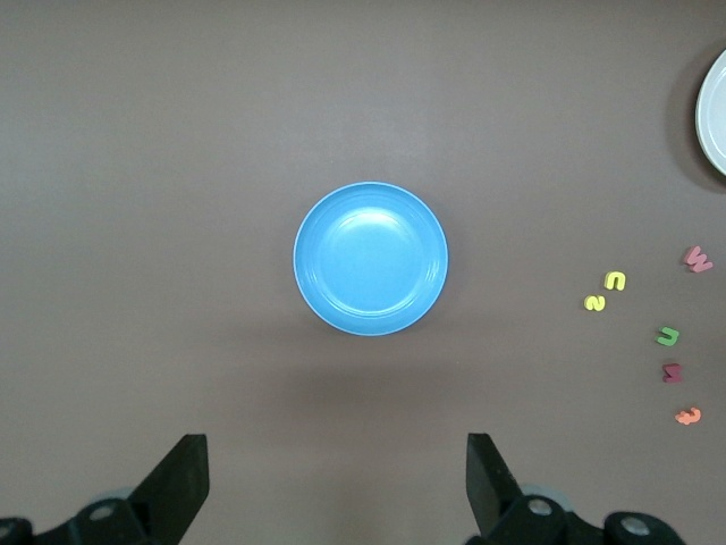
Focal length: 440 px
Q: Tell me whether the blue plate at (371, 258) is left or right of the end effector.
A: right
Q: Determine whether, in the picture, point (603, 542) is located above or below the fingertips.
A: below
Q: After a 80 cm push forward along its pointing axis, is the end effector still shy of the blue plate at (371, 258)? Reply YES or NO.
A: NO
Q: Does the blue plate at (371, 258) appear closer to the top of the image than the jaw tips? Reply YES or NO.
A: YES
